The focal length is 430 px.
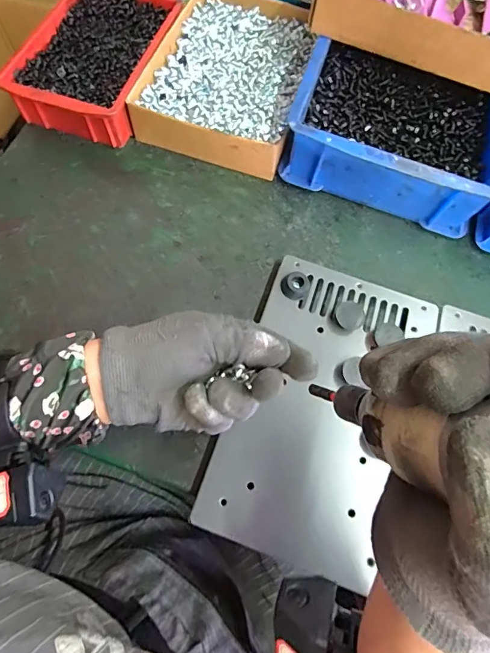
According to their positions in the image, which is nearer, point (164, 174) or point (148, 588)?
point (148, 588)

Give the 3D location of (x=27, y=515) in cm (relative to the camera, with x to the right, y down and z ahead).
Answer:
(-12.6, 10.6, 27.6)

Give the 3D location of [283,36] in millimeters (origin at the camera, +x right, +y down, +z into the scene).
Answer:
(46, -344, 464)

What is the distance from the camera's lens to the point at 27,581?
28.4 cm

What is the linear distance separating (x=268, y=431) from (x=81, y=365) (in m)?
0.15

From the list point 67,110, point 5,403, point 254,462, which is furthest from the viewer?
point 67,110

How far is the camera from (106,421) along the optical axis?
0.988 feet

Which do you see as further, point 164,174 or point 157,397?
point 164,174

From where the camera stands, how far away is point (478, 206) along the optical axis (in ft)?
1.26

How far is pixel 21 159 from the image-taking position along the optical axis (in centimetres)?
43.5

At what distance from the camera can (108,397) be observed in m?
0.28

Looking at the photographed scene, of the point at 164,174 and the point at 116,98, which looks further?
the point at 164,174

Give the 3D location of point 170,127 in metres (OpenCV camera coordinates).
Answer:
(-0.074, -0.197, 0.401)

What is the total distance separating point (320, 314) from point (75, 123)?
31.7 centimetres

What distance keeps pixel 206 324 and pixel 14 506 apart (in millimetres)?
153

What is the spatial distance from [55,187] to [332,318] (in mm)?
305

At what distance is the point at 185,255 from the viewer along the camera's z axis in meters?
0.41

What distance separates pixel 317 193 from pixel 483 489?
36.9 centimetres

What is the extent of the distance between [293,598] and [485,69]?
443 millimetres

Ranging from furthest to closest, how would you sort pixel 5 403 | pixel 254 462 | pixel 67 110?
pixel 67 110
pixel 254 462
pixel 5 403

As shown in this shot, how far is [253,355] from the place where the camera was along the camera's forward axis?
0.28 metres

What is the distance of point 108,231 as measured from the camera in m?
0.42

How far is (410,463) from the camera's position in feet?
0.53
